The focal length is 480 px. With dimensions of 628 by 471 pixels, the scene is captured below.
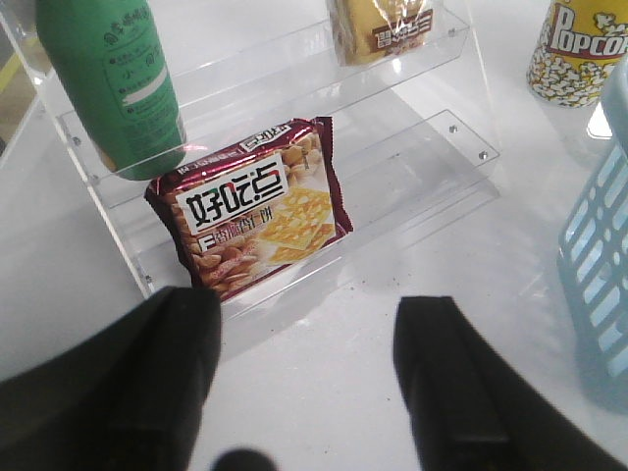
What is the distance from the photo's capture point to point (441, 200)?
1.568ft

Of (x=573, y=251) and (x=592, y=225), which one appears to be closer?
(x=592, y=225)

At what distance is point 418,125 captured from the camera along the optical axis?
0.541 meters

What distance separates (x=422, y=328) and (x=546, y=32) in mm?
528

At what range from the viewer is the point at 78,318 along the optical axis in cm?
40.4

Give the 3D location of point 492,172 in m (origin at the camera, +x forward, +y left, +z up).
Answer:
(0.500, -0.183, 0.043)

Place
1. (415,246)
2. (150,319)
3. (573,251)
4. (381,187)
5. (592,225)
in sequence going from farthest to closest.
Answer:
(381,187)
(415,246)
(573,251)
(592,225)
(150,319)

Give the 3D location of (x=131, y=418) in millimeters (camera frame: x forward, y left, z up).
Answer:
(77, 29, -32)

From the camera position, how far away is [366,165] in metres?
0.506

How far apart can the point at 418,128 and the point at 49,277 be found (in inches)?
15.60

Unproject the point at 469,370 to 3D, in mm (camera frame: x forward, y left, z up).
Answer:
(87, -28, -28)

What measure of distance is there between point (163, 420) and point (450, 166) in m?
0.466

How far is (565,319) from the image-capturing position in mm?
403

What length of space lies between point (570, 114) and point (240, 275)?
418 mm

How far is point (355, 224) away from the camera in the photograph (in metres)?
0.461

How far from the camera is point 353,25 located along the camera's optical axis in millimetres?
390

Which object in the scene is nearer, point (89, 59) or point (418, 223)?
point (89, 59)

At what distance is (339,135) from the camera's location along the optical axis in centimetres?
53.1

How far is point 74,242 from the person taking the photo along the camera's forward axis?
0.448 metres

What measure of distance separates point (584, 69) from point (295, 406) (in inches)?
17.47

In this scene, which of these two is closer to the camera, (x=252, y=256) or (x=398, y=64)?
(x=252, y=256)

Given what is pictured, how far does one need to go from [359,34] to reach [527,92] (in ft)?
0.913

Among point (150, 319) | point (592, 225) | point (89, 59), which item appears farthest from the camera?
point (592, 225)
